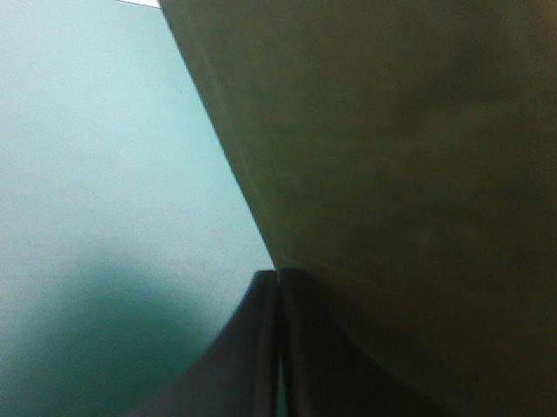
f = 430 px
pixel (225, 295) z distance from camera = 42.3 centimetres.
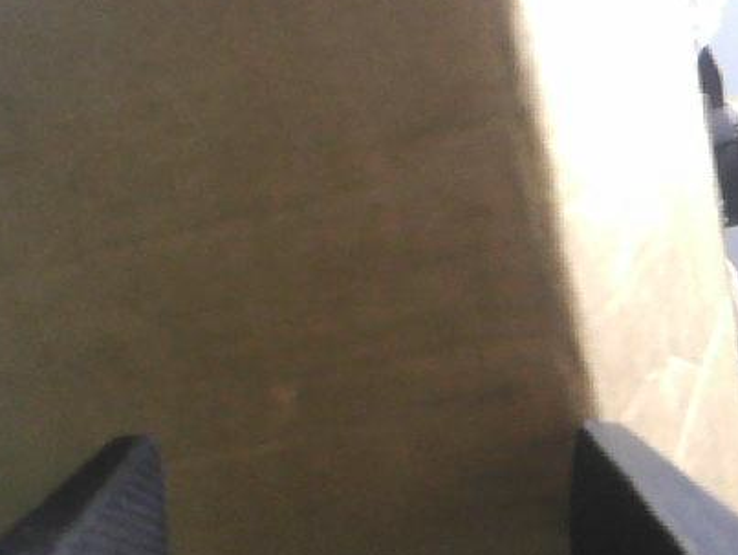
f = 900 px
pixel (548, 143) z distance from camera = 11.2 centimetres.
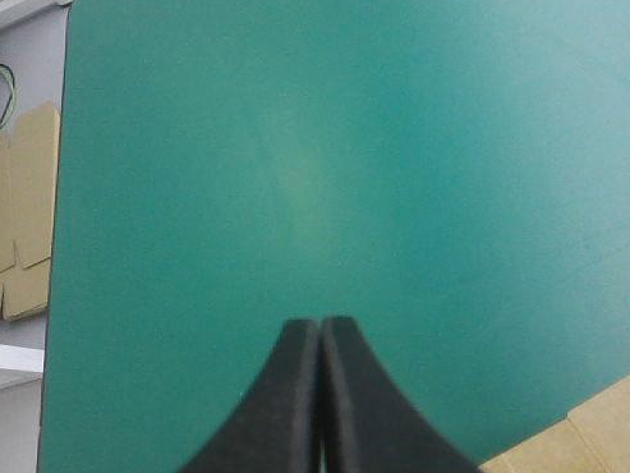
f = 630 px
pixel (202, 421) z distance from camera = 38.8 centimetres.
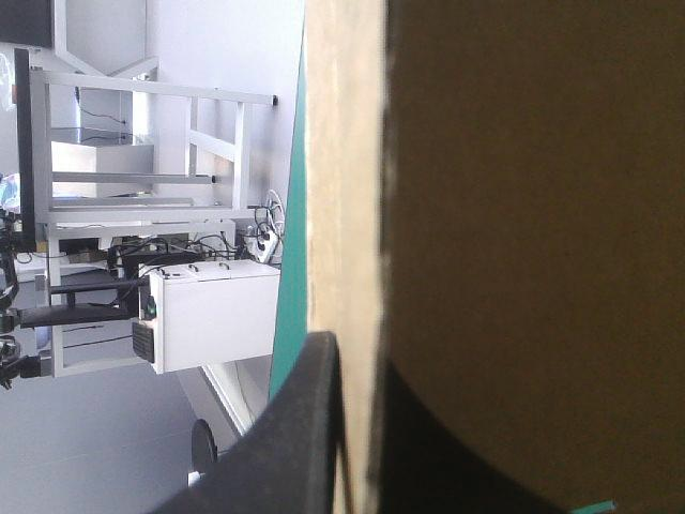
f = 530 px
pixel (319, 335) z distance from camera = 11.4 centimetres.
